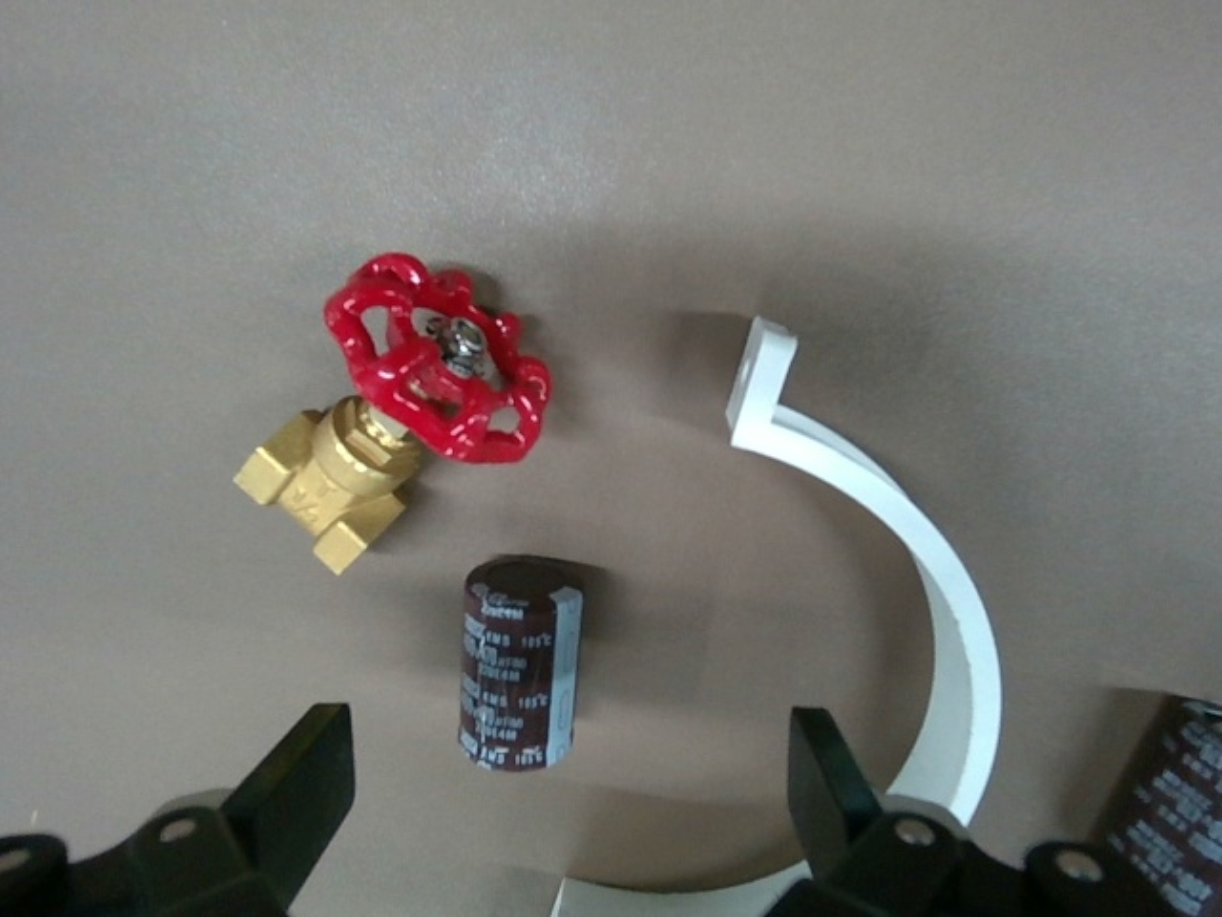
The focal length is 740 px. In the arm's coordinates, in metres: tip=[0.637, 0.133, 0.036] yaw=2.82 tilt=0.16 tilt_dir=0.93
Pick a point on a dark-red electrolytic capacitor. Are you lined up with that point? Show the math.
Dark-red electrolytic capacitor: at (522, 660)
Spot straight below the gripper: (579, 695)
Error right in the picture ≈ -0.012 m
Error up in the picture ≈ 0.015 m
Picture right, in the arm's axes = (cos(yaw), sin(yaw)) = (cos(2.82), sin(2.82)) = (-0.949, 0.316)
Picture up, in the arm's axes = (-sin(yaw), cos(yaw)) = (-0.316, -0.949)
Move = error right × picture right + error up × picture up = -0.012 × (-0.949, 0.316) + 0.015 × (-0.316, -0.949) = (0.007, -0.018) m
New position = tip + move = (0.637, 0.133) + (0.007, -0.018) = (0.644, 0.115) m
Length of the move = √(0.007² + (-0.018)²) = 0.019 m
Lined up (within 0.02 m)? 0.019 < 0.02, so yes
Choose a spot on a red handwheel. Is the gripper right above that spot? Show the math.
Red handwheel: at (430, 373)
Spot straight below the gripper: (579, 695)
Error right in the picture ≈ -0.024 m
Error up in the picture ≈ 0.084 m
Picture right, in the arm's axes = (cos(yaw), sin(yaw)) = (cos(2.82), sin(2.82)) = (-0.949, 0.316)
Picture up, in the arm's axes = (-sin(yaw), cos(yaw)) = (-0.316, -0.949)
Move = error right × picture right + error up × picture up = -0.024 × (-0.949, 0.316) + 0.084 × (-0.316, -0.949) = (-0.004, -0.087) m
New position = tip + move = (0.637, 0.133) + (-0.004, -0.087) = (0.633, 0.046) m
Length of the move = √((-0.004)² + (-0.087)²) = 0.087 m
Lined up (within 0.02 m)? 0.087 ≥ 0.02, so no
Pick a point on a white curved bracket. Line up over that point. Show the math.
White curved bracket: at (972, 667)
Spot straight below the gripper: (579, 695)
Error right in the picture ≈ 0.093 m
Error up in the picture ≈ 0.011 m
Picture right, in the arm's axes = (cos(yaw), sin(yaw)) = (cos(2.82), sin(2.82)) = (-0.949, 0.316)
Picture up, in the arm's axes = (-sin(yaw), cos(yaw)) = (-0.316, -0.949)
Move = error right × picture right + error up × picture up = 0.093 × (-0.949, 0.316) + 0.011 × (-0.316, -0.949) = (-0.092, 0.019) m
New position = tip + move = (0.637, 0.133) + (-0.092, 0.019) = (0.545, 0.152) m
Length of the move = √((-0.092)² + 0.019²) = 0.094 m
Lined up before the move (within 0.02 m)? 0.094 ≥ 0.02, so no
